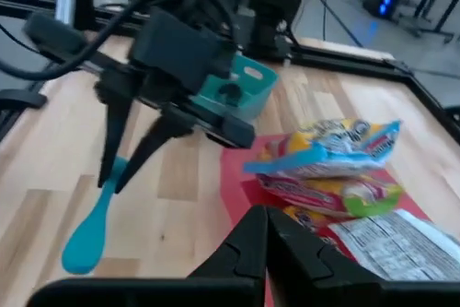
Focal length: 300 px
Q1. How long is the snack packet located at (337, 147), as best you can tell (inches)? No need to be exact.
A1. ~5 inches

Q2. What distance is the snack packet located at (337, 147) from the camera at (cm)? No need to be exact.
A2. ~28 centimetres

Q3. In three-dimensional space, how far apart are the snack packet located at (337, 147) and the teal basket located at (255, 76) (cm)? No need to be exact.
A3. ~27 centimetres

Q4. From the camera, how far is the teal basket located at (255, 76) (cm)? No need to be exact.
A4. ~51 centimetres

